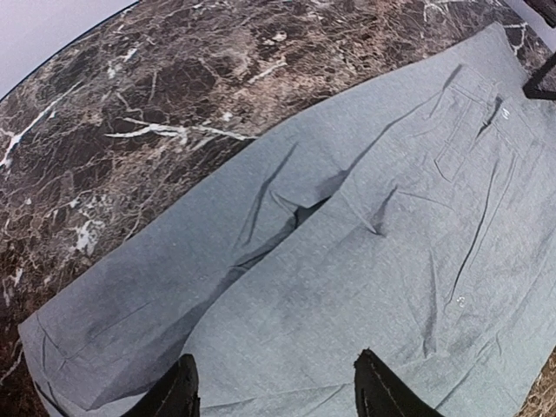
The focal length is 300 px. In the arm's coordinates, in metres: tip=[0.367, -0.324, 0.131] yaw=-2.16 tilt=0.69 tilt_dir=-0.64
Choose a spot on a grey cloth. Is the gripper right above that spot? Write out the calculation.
Grey cloth: at (423, 265)
Where the gripper would land: (269, 328)
Offset right in the image ≈ 0.122 m
Offset up in the image ≈ 0.041 m
Image right, in the arm's axes = (cos(yaw), sin(yaw)) = (cos(-2.16), sin(-2.16)) = (-0.556, -0.831)
Image up, in the arm's axes = (-sin(yaw), cos(yaw)) = (0.831, -0.556)
Move = offset right · image right + offset up · image up = 0.122 · (-0.556, -0.831) + 0.041 · (0.831, -0.556) = (-0.034, -0.124) m
Goal = tip + move = (0.367, -0.324) + (-0.034, -0.124) = (0.333, -0.448) m
Distance to move = √((-0.034)² + (-0.124)²) = 0.129 m
Lined up (within 0.02 m)? 0.129 ≥ 0.02, so no
